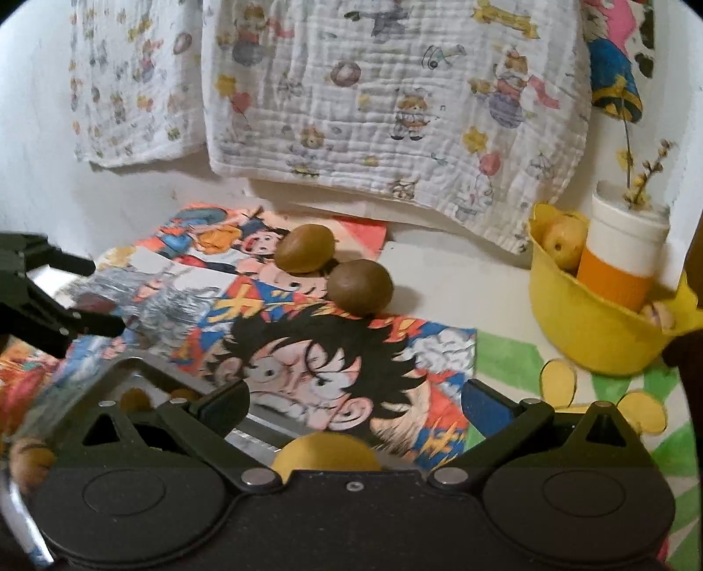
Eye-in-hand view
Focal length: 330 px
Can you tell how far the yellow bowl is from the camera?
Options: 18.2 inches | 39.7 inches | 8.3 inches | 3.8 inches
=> 8.3 inches
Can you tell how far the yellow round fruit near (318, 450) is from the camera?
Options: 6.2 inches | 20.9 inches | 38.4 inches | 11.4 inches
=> 6.2 inches
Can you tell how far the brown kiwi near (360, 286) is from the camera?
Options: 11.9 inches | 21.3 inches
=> 11.9 inches
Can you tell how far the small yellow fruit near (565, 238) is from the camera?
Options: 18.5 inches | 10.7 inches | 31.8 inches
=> 10.7 inches
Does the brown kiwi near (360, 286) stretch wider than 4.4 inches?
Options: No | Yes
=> No
